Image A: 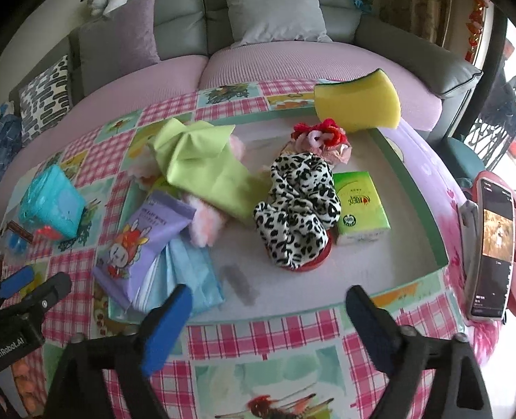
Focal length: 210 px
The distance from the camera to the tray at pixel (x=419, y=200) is 163mm.
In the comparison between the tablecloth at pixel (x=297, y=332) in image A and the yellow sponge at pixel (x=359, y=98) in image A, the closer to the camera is the tablecloth.
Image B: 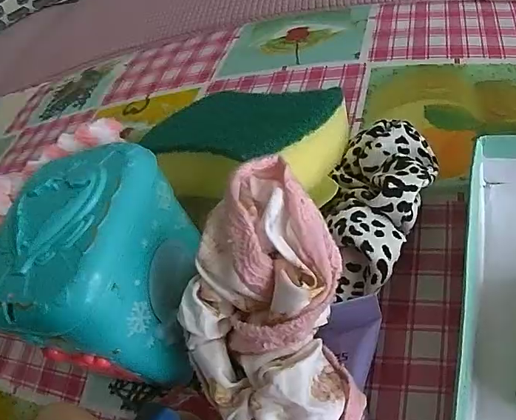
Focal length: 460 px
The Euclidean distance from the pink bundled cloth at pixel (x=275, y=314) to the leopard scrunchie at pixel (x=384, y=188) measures 73mm.
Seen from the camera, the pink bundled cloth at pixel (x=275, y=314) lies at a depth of 131mm.
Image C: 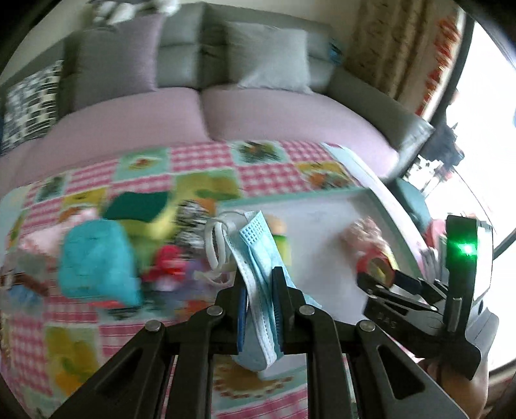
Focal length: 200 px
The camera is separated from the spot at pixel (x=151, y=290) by 209mm.
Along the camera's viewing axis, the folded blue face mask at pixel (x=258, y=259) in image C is 113mm out.
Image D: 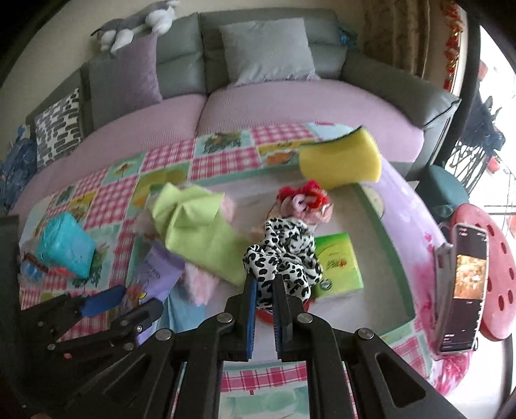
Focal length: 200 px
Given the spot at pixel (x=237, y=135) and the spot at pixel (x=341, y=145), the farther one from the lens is the spot at pixel (x=237, y=135).
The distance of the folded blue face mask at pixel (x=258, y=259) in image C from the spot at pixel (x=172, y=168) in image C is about 306mm.
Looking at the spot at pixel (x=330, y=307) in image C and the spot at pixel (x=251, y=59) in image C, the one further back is the spot at pixel (x=251, y=59) in image C.
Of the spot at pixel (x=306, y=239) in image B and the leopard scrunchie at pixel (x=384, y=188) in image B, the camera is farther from the leopard scrunchie at pixel (x=384, y=188) in image B.
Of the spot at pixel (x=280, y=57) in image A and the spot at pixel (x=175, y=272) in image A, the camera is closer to the spot at pixel (x=175, y=272) in image A.
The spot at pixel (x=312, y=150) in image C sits 464mm from the camera.
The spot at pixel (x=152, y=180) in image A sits 217mm from the camera.
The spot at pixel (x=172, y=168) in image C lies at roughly 348mm from the camera.
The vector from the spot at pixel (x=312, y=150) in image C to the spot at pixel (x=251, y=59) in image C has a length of 550mm.
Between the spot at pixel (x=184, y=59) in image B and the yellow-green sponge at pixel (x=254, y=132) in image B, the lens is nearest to the yellow-green sponge at pixel (x=254, y=132) in image B.
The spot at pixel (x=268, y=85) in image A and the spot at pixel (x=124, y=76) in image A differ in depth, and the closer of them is the spot at pixel (x=268, y=85) in image A.
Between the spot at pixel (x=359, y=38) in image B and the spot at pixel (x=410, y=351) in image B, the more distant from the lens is the spot at pixel (x=359, y=38) in image B.
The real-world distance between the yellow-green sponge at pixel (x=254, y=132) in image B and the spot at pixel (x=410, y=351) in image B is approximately 111mm.
